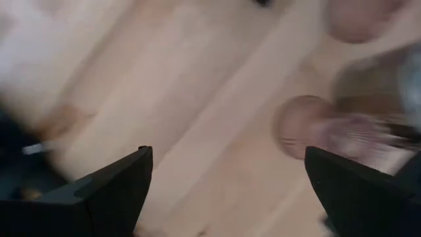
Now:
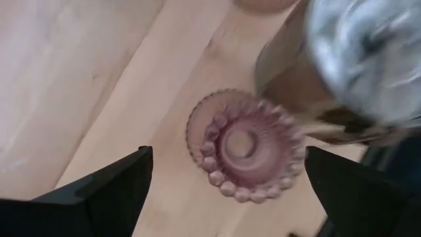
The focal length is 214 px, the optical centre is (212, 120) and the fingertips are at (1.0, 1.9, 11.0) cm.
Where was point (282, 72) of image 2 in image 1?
[369, 95]
